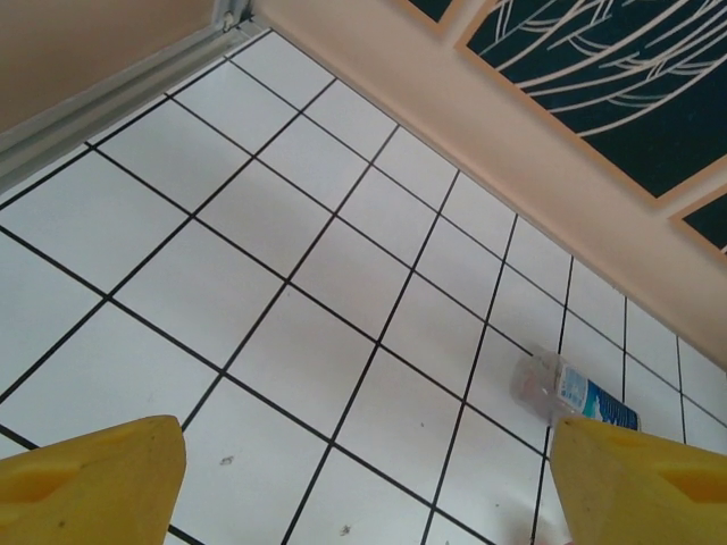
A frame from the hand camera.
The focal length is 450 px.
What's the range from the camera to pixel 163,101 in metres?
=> 0.435 meters
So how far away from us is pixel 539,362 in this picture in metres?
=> 0.456 meters
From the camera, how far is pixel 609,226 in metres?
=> 0.610 meters
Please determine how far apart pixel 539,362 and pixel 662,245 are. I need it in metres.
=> 0.298 meters
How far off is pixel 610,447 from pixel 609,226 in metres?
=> 0.620 meters
